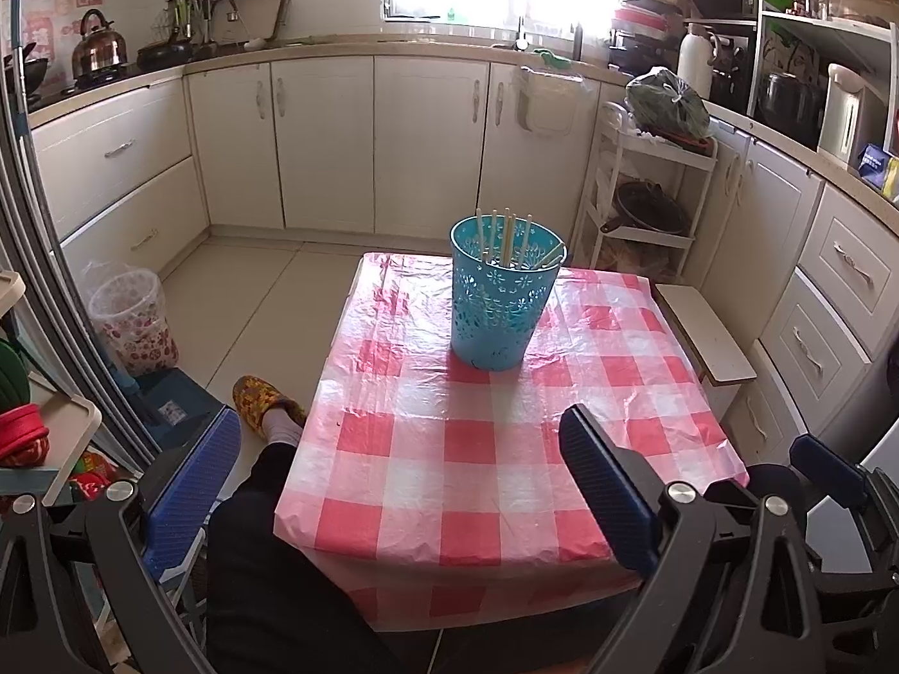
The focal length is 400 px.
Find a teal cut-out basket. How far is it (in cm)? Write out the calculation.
Location: (498, 304)
Edge pixels: (452, 290), (546, 301)
Span in pixels = √((546 − 452)² + (301 − 290)²) = 95 px
Actual span ≈ 10.6 cm
Depth = focal length × actual span / span in pixels = 400 × 10.6 / 95 = 44.6 cm
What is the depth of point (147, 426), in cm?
65.4
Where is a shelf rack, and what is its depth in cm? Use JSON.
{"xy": [619, 138], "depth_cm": 88.8}
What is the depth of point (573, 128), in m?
1.110
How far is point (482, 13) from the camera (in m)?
1.383
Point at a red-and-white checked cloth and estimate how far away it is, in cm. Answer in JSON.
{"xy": [430, 492], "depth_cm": 34.1}
